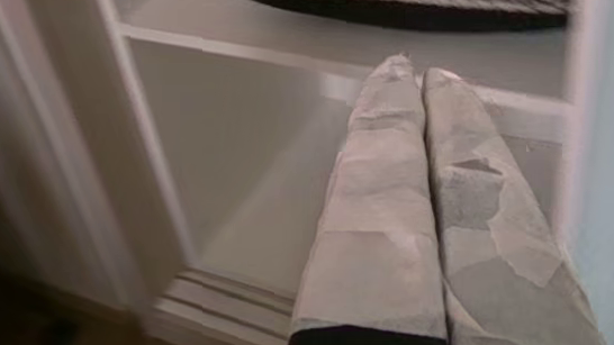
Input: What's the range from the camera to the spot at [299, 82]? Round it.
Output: 136 cm
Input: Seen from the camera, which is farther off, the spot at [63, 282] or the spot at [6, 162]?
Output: the spot at [63, 282]
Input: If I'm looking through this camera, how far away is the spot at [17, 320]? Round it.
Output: 128 cm
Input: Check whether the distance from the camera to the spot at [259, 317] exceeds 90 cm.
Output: yes
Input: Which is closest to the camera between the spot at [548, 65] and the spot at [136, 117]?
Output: the spot at [548, 65]
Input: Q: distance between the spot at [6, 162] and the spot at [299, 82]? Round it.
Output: 54 cm
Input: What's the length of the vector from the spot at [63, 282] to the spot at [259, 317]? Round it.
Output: 34 cm
